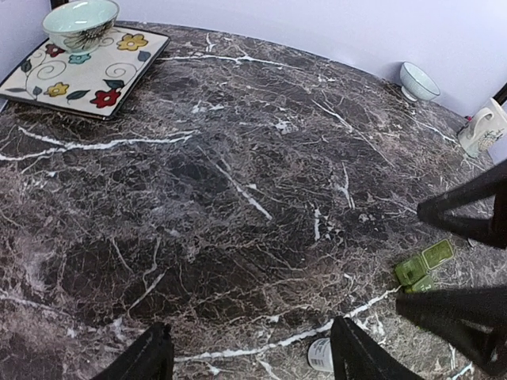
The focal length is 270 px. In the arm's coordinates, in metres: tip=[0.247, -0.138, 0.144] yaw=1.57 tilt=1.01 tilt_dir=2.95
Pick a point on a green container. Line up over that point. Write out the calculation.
Green container: at (439, 253)
Where the gripper would land: (205, 339)
Offset right in the image ~ 0.271 m
Offset up in the image ~ 0.073 m
Image right, in the arm's axes = (cos(yaw), sin(yaw)) = (cos(1.57), sin(1.57)) = (0.001, 1.000)
Image up, in the arm's axes = (-sin(yaw), cos(yaw)) = (-1.000, 0.001)
Move = offset right * image right + offset up * image up = 0.271 * (0.001, 1.000) + 0.073 * (-1.000, 0.001) = (-0.073, 0.271) m
New position = tip + move = (0.247, -0.138) + (-0.073, 0.271) = (0.174, 0.133) m
Distance to move = sqrt((-0.073)**2 + 0.271**2) = 0.281 m
Lined up already (within 0.02 m)? 0.281 >= 0.02, so no
